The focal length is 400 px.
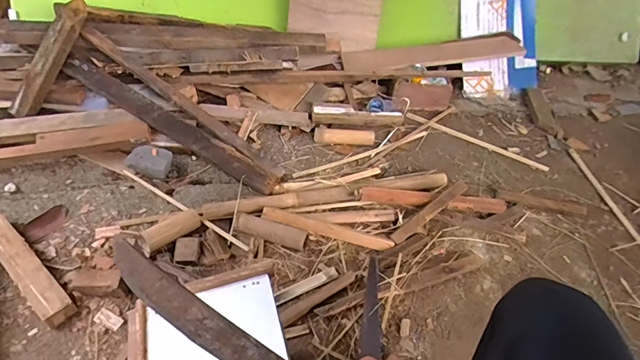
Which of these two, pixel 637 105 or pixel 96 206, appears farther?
pixel 637 105

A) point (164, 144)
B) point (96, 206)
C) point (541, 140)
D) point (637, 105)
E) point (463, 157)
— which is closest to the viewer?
point (96, 206)

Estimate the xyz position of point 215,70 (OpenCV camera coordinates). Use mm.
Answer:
(-314, -328, 1198)

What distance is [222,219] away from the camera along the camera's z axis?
1.003m

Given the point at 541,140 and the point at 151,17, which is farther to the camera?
the point at 541,140

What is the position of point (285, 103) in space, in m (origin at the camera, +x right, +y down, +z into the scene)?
(-0.114, -0.254, 1.321)

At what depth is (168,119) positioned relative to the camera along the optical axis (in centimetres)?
109.0

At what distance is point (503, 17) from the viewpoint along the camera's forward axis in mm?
1361

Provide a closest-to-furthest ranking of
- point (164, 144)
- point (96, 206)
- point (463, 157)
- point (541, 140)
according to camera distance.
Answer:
point (96, 206), point (164, 144), point (463, 157), point (541, 140)

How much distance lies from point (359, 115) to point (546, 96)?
87.5 cm

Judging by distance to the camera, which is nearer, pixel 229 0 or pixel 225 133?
pixel 225 133

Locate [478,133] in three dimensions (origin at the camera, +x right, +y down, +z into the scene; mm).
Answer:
(550, -162, 1383)

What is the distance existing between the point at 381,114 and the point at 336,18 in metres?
0.378

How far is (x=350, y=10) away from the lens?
1.329 meters

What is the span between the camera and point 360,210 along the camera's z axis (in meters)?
1.081

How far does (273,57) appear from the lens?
1.189 meters

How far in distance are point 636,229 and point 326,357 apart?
1058mm

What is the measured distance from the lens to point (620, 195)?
4.371ft

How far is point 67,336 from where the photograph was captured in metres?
0.813

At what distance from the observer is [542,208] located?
47.51 inches

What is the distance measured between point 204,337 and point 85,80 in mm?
1081

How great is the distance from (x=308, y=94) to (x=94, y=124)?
63.7cm

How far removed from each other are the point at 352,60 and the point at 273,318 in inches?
39.93
